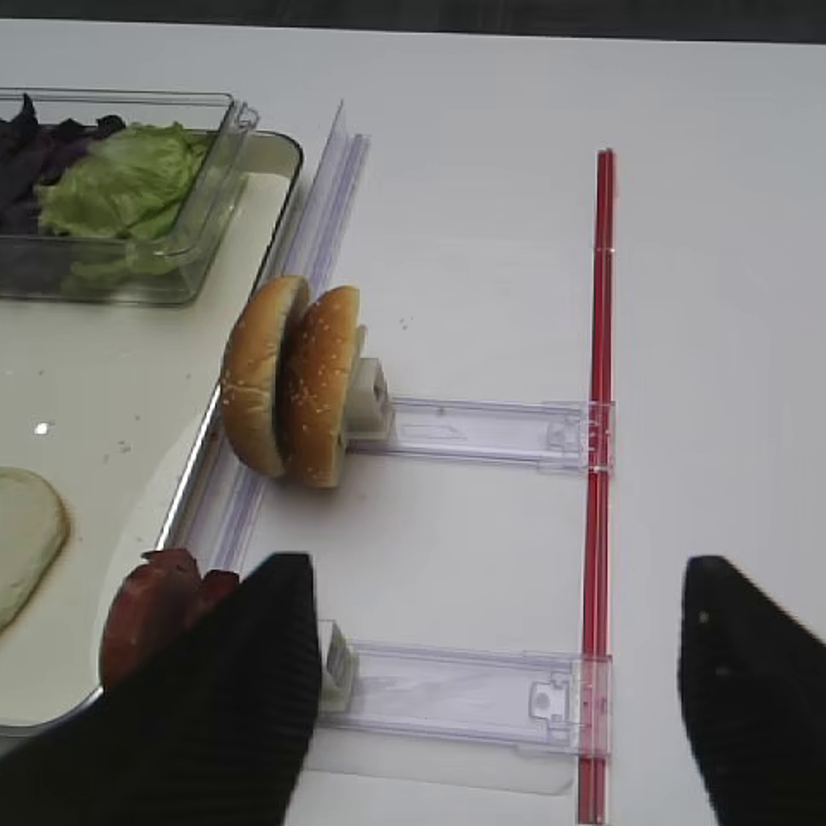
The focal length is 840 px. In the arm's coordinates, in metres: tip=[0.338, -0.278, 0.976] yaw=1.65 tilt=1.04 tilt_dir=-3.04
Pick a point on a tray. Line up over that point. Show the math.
Tray: pixel (114, 465)
Spot straight below the gripper: below the image
Gap right in the image ~ -0.191 m
Gap up in the image ~ 0.171 m
Image right, in the arm's axes = (cos(yaw), sin(yaw)) = (cos(1.65), sin(1.65)) = (-0.079, 0.997)
Image up, in the arm's axes = (-sin(yaw), cos(yaw)) = (-0.997, -0.079)
Move = gap right * image right + gap up * image up = -0.191 * (-0.079, 0.997) + 0.171 * (-0.997, -0.079) = (-0.155, -0.204) m
Goal = tip + move = (0.338, -0.278) + (-0.155, -0.204) = (0.183, -0.482) m
Length of the move = sqrt((-0.155)**2 + (-0.204)**2) = 0.256 m
Lined up already (within 0.02 m)? 0.256 >= 0.02, so no
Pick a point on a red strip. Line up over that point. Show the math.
Red strip: pixel (599, 449)
Spot straight below the gripper: below the image
Gap right in the image ~ 0.040 m
Gap up in the image ~ 0.177 m
Image right, in the arm's axes = (cos(yaw), sin(yaw)) = (cos(1.65), sin(1.65)) = (-0.079, 0.997)
Image up, in the arm's axes = (-sin(yaw), cos(yaw)) = (-0.997, -0.079)
Move = gap right * image right + gap up * image up = 0.040 * (-0.079, 0.997) + 0.177 * (-0.997, -0.079) = (-0.180, 0.026) m
Goal = tip + move = (0.338, -0.278) + (-0.180, 0.026) = (0.158, -0.252) m
Length of the move = sqrt((-0.180)**2 + 0.026**2) = 0.182 m
Lined up already (within 0.02 m)? 0.182 >= 0.02, so no
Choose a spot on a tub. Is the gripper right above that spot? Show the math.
Tub: pixel (205, 190)
Spot straight below the gripper: below the image
Gap right in the image ~ -0.172 m
Gap up in the image ~ 0.334 m
Image right, in the arm's axes = (cos(yaw), sin(yaw)) = (cos(1.65), sin(1.65)) = (-0.079, 0.997)
Image up, in the arm's axes = (-sin(yaw), cos(yaw)) = (-0.997, -0.079)
Move = gap right * image right + gap up * image up = -0.172 * (-0.079, 0.997) + 0.334 * (-0.997, -0.079) = (-0.319, -0.198) m
Goal = tip + move = (0.338, -0.278) + (-0.319, -0.198) = (0.019, -0.476) m
Length of the move = sqrt((-0.319)**2 + (-0.198)**2) = 0.375 m
Lined up (within 0.02 m)? 0.375 >= 0.02, so no
